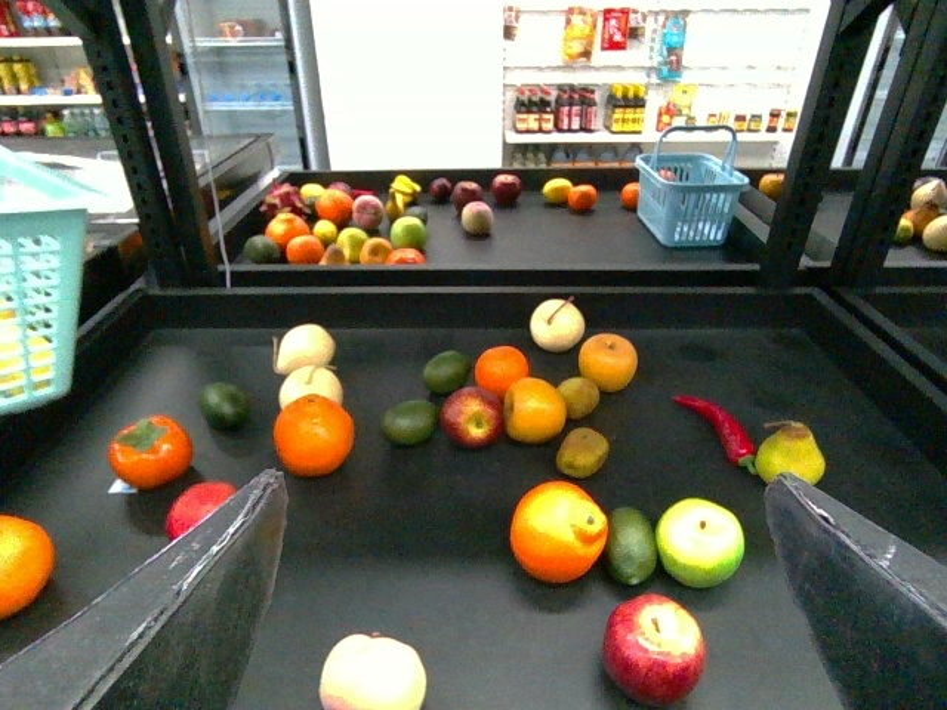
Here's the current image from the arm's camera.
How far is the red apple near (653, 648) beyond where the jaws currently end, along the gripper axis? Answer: around 21cm
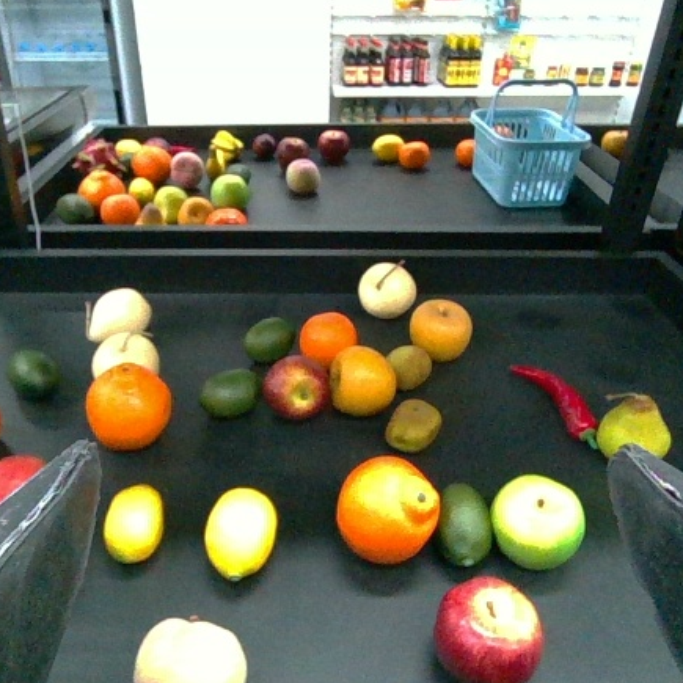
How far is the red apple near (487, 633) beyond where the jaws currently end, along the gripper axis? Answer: around 21cm
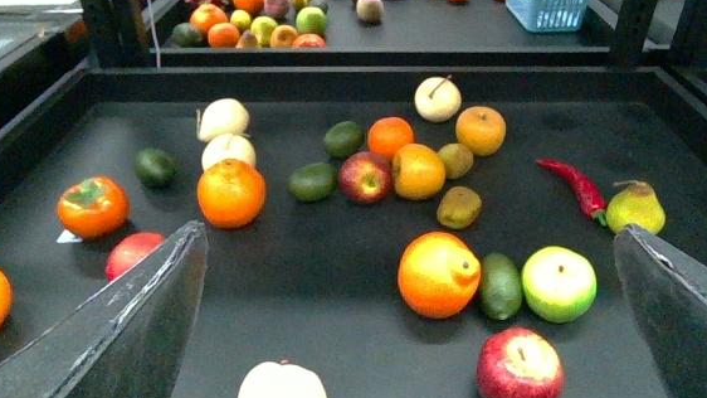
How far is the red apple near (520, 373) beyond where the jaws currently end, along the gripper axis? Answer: around 21cm
